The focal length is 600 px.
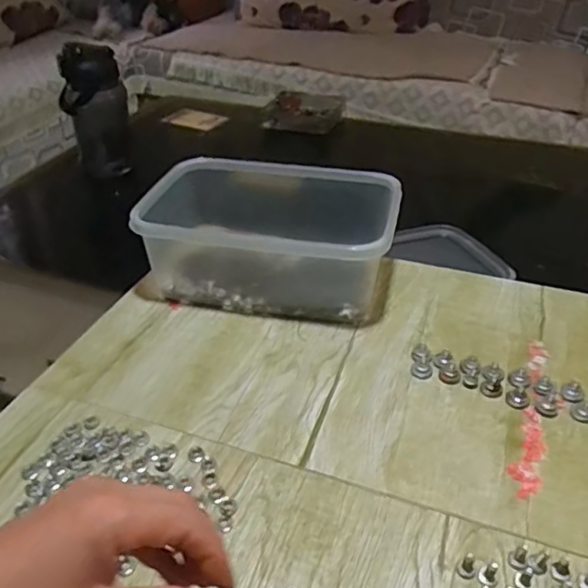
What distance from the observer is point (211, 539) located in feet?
0.916

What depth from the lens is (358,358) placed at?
0.521m

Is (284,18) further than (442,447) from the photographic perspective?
Yes

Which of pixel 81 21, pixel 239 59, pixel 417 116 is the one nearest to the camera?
pixel 417 116

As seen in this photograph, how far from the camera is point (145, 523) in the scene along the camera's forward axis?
261mm

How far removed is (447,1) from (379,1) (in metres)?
0.245

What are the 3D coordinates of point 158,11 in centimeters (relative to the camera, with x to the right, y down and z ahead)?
(-46.3, -96.7, 204.5)

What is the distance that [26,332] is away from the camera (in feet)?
3.572

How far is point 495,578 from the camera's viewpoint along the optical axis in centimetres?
35.9

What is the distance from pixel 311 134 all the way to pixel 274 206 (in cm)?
57.4

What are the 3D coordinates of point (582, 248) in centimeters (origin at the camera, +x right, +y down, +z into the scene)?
(119.8, -19.0, 248.5)

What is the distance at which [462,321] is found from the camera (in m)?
0.560

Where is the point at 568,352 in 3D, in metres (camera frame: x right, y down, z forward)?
(0.241, 0.052, 0.526)

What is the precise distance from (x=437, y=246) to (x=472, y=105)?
0.826 m

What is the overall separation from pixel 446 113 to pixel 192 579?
1.454 metres

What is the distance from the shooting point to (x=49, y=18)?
188.9cm

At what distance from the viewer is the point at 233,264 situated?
613 millimetres

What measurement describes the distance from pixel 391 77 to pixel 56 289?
3.423 feet

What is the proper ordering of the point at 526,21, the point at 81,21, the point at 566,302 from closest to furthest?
the point at 566,302 < the point at 526,21 < the point at 81,21

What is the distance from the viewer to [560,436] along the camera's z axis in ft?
1.469

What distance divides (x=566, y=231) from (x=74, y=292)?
2.086 meters

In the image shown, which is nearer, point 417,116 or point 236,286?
point 236,286

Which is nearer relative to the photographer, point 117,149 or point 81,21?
point 117,149
